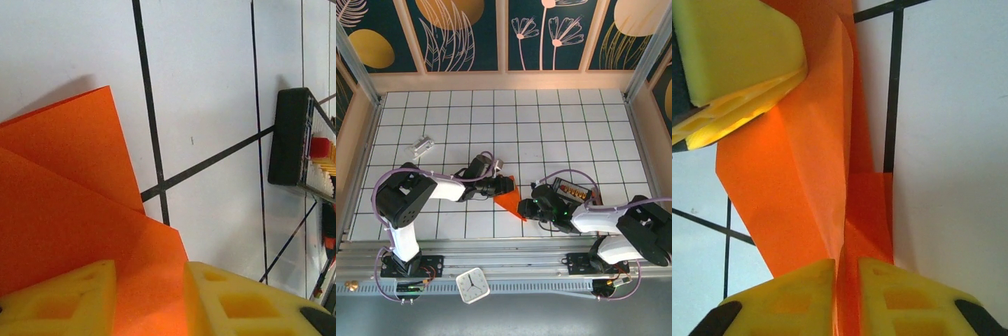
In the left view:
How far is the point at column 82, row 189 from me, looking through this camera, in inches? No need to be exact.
~3 in.

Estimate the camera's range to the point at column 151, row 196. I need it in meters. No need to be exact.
~0.12 m.

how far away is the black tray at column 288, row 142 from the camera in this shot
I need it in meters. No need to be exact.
~0.21 m.

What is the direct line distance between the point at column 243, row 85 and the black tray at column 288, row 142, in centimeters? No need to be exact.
~6 cm.

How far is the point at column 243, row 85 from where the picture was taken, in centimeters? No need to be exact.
~17 cm.

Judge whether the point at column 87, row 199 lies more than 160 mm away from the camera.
No.

